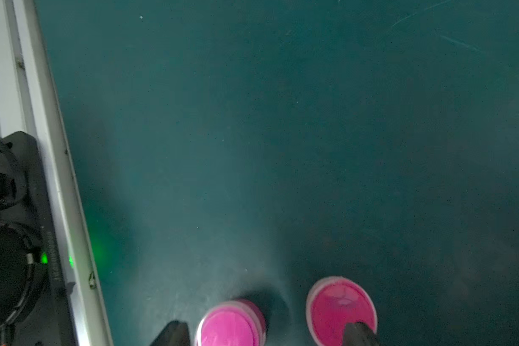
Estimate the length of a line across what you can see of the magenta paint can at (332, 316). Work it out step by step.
Physical size ≈ 3.5 cm
Edge pixels: (310, 333), (366, 292)
Size in pixels = √((366 - 310)² + (333 - 292)²) = 69 px
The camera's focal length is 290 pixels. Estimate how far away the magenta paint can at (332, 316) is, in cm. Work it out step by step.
Depth = focal length × physical size / size in pixels = 290 × 3.5 / 69 = 14.7 cm
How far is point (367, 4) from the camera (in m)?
0.240
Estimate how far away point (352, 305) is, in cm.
14.6
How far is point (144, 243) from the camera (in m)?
0.202
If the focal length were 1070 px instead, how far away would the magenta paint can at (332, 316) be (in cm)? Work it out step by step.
Depth = focal length × physical size / size in pixels = 1070 × 3.5 / 69 = 54.3 cm
